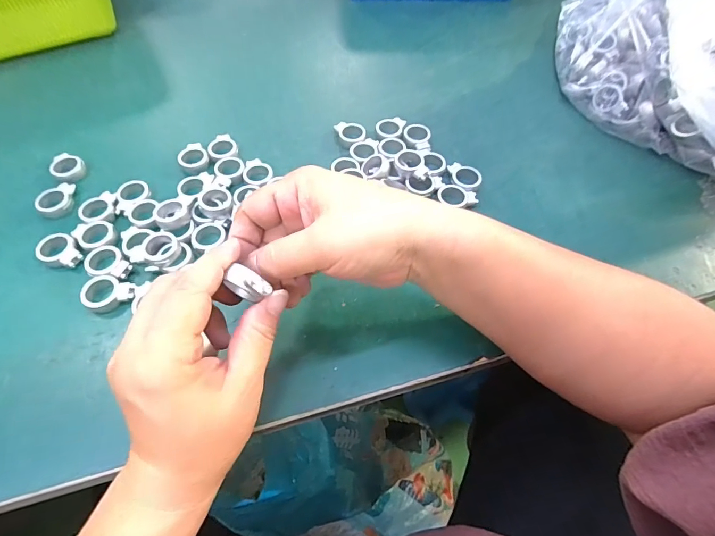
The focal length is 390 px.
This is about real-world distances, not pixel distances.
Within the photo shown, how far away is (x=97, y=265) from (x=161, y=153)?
12.9cm

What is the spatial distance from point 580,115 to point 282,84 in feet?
1.026

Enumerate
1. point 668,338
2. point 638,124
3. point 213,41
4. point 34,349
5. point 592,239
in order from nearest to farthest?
1. point 668,338
2. point 34,349
3. point 592,239
4. point 638,124
5. point 213,41

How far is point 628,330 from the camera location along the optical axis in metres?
0.209

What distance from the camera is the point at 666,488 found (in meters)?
0.197

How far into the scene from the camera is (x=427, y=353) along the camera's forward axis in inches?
10.49

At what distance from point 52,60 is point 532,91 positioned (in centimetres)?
53.6

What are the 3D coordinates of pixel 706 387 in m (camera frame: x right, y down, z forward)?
(0.182, 0.062, 0.205)

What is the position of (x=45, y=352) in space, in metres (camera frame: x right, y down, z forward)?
(-0.206, 0.056, 0.260)

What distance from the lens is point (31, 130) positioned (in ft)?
1.244

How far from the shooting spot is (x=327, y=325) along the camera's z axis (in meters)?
0.276

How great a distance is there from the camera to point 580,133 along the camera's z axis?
38.9cm

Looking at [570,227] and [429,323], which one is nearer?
[429,323]

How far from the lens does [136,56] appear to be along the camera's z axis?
0.454 meters

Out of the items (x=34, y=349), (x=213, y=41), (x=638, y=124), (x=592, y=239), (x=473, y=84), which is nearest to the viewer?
(x=34, y=349)

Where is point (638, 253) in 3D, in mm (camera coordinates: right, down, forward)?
(224, -11, 314)

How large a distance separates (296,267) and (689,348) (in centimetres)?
20.9

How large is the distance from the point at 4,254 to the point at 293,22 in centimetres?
40.7

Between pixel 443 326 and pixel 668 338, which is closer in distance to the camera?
pixel 668 338

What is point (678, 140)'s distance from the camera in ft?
1.156

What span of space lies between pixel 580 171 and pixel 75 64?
1.800ft

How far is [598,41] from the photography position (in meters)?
0.384

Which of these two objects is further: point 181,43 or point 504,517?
point 181,43
